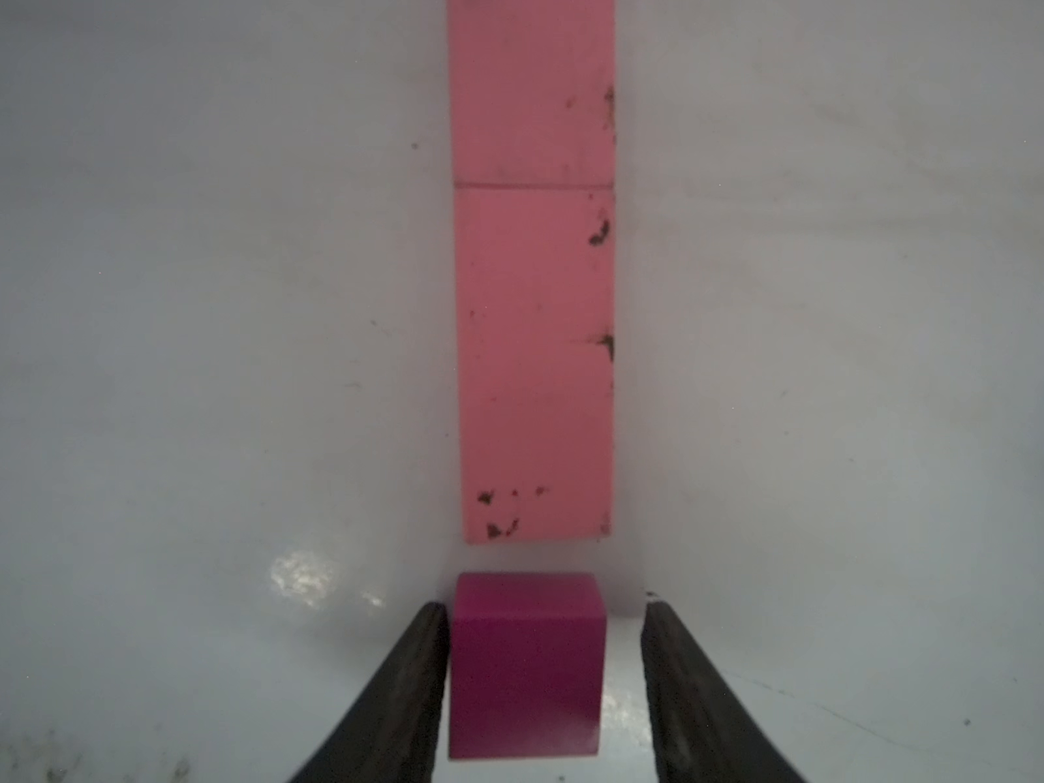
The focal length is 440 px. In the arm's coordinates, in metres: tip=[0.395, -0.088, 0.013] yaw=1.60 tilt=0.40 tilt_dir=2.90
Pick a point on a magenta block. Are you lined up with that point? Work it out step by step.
Magenta block: at (526, 670)
Going straight down, the gripper lands at: (548, 630)
Offset right in the image ≈ -0.006 m
Offset up in the image ≈ -0.001 m
Image right, in the arm's axes = (cos(yaw), sin(yaw)) = (cos(1.60), sin(1.60)) = (-0.029, 1.000)
Image up, in the arm's axes = (-sin(yaw), cos(yaw)) = (-1.000, -0.029)
Move = offset right × image right + offset up × image up = -0.006 × (-0.029, 1.000) + (-0.001) × (-1.000, -0.029) = (0.001, -0.006) m
Target = tip + move = (0.395, -0.088) + (0.001, -0.006) = (0.396, -0.094) m
Distance to move = √(0.001² + (-0.006)²) = 0.006 m
Lined up (within 0.02 m)? 0.006 < 0.02, so yes
